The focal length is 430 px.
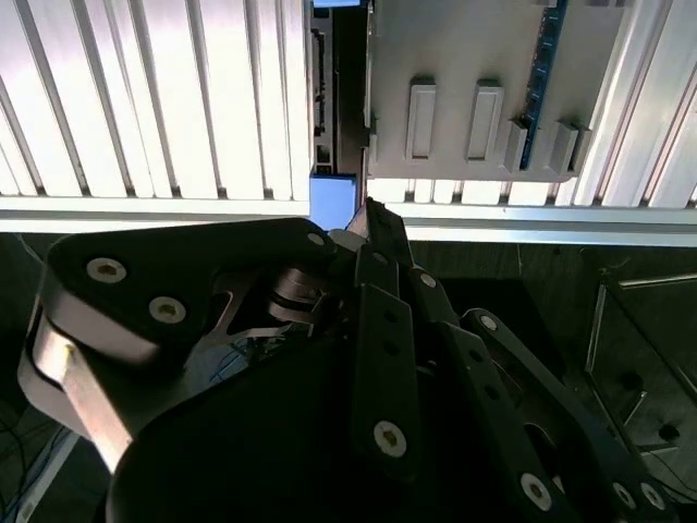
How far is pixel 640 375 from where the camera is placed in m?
1.48

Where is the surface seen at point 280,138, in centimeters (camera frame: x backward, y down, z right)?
(-33.6, -9.3, -5.2)

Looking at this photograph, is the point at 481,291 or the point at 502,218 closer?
the point at 502,218

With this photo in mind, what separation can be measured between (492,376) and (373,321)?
0.090ft

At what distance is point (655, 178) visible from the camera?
345mm

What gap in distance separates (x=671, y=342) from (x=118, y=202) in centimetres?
165.7

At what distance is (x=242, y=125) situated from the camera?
0.33 metres

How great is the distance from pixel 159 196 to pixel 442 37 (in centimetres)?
25.5

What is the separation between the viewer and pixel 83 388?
0.07 meters

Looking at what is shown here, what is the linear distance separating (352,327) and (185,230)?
4.1cm

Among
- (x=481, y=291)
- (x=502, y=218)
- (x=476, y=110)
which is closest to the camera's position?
(x=476, y=110)

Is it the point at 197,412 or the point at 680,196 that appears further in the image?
the point at 680,196

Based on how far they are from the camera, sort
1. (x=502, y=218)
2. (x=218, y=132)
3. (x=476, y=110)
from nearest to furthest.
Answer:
(x=476, y=110), (x=218, y=132), (x=502, y=218)

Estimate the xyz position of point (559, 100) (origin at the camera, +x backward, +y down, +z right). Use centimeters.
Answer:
(-30.7, -11.4, 15.2)

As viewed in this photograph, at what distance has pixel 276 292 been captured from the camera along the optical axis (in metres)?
0.11

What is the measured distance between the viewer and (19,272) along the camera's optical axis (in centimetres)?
129.9

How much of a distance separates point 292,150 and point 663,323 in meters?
1.49

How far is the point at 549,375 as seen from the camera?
0.10 meters

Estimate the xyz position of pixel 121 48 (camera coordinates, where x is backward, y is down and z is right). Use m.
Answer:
(-0.302, -0.149, -0.160)

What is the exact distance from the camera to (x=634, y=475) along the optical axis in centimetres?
8.6

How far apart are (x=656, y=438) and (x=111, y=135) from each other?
2067mm

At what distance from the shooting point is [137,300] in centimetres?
7.1
